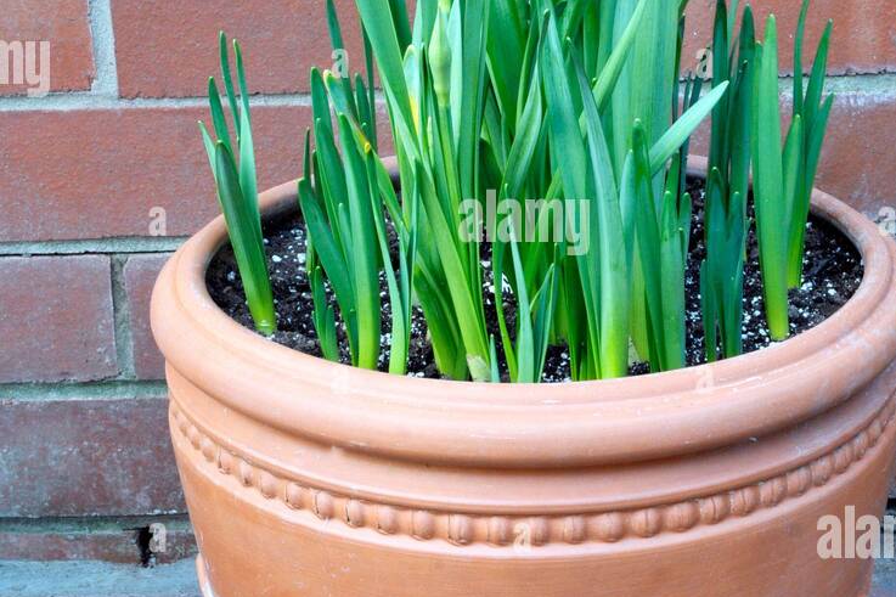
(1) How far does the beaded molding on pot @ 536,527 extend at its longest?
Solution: Around 0.28 meters, longest side.
